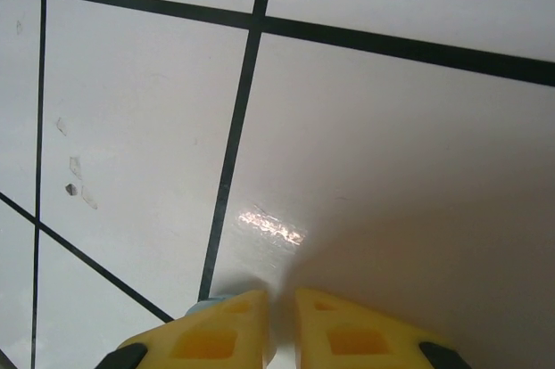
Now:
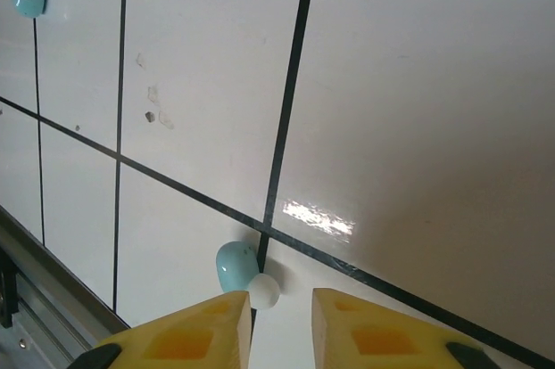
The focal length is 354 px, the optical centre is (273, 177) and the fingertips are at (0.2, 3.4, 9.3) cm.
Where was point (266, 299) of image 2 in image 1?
out of view
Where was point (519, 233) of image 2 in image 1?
out of view
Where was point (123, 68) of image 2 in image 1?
[42, 127]
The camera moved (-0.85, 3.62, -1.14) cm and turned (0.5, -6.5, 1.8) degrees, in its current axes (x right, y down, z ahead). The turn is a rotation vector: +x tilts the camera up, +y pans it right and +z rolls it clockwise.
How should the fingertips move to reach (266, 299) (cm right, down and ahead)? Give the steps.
Same point in image 1: out of view, so can't triangulate
Estimated depth ~ 12.2 cm
Right of the camera = (x - centre x) * depth / focal length = (266 - 273) * 12.2 / 354 = -0.2 cm
Down from the camera = (y - centre y) * depth / focal length = (299 - 177) * 12.2 / 354 = 4.2 cm
Offset = (right, down, depth) - fingertips = (-0.2, 4.2, 12.2) - (0.2, 3.4, 9.3) = (-0.4, 0.8, 2.9) cm
Between the fingers? no
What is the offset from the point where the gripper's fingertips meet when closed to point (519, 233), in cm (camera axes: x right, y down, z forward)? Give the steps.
Same point in image 1: out of view, so can't triangulate
Estimated depth ~ 8.2 cm
Right of the camera = (x - centre x) * depth / focal length = (519 - 273) * 8.2 / 354 = 5.7 cm
Down from the camera = (y - centre y) * depth / focal length = (233 - 177) * 8.2 / 354 = 1.3 cm
Offset = (right, down, depth) - fingertips = (5.7, 1.3, 8.2) - (0.2, 3.4, 9.3) = (5.5, -2.1, -1.1) cm
Between the fingers? no
